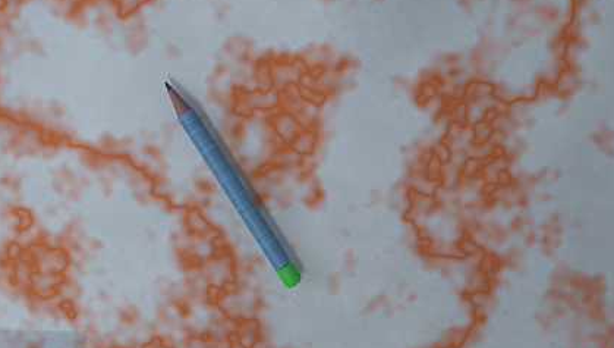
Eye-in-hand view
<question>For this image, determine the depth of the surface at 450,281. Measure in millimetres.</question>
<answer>296 millimetres.</answer>
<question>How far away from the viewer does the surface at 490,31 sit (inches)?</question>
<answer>11.2 inches.</answer>
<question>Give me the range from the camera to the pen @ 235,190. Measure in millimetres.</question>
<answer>274 millimetres.</answer>
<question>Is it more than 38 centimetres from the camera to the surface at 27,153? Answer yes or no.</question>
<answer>No.</answer>
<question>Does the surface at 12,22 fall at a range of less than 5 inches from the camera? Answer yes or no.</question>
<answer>No.</answer>
